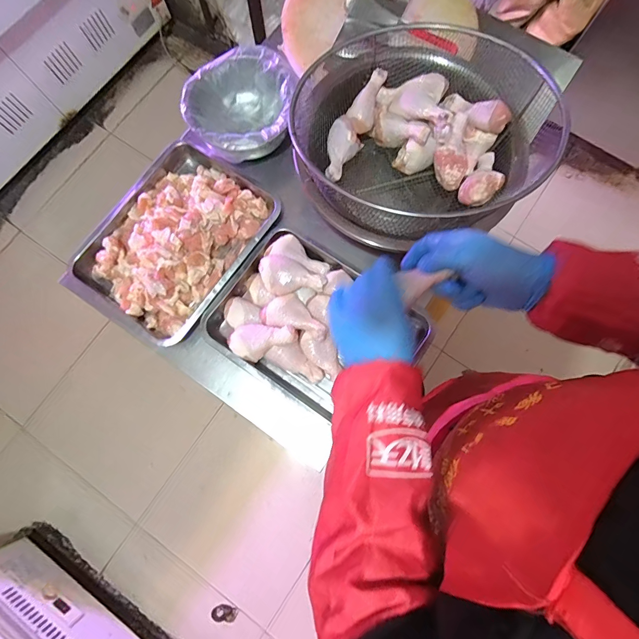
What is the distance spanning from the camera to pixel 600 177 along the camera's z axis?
156.2cm

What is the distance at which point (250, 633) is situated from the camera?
1238 mm

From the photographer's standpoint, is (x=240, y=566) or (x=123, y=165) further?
(x=123, y=165)

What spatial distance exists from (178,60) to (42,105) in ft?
2.029

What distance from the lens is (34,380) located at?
149.5 cm

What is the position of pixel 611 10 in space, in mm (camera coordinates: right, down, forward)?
(924, -978, 1146)

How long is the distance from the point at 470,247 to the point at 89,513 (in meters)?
1.579

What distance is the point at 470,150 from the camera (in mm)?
587

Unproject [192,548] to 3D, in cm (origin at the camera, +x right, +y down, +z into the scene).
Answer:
(-45.4, 82.0, 129.5)

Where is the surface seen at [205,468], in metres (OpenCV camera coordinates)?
(-0.436, 0.567, 1.378)

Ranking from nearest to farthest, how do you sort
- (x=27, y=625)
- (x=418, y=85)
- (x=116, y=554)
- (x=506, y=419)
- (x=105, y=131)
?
(x=506, y=419), (x=418, y=85), (x=27, y=625), (x=116, y=554), (x=105, y=131)

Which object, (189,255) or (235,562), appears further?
(235,562)

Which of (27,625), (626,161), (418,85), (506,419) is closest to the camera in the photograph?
(506,419)

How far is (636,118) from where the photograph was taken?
4.400ft

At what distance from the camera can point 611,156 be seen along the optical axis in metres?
1.492

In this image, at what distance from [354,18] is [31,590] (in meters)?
1.753

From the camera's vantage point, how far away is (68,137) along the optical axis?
5.374 feet

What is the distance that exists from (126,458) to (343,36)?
150.4cm

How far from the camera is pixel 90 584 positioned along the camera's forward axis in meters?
1.243

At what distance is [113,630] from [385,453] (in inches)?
53.06

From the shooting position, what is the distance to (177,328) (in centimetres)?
64.6

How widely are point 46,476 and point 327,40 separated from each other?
5.457 feet
